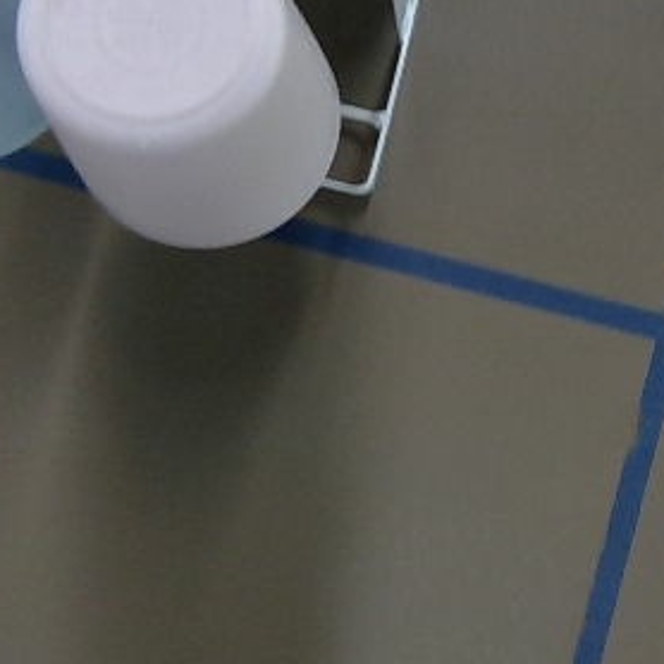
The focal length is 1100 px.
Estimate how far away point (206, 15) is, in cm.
23.1
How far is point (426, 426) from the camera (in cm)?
38.9
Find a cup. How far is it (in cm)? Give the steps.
Location: (175, 68)
Edge pixels: (62, 146), (291, 3)
Apparent size = √((291 - 62)² + (146 - 3)²) = 270 px
True size ≈ 5.8 cm
Distance = focal length × true size / apparent size = 1100 × 5.8 / 270 = 23.6 cm
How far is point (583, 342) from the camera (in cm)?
39.1
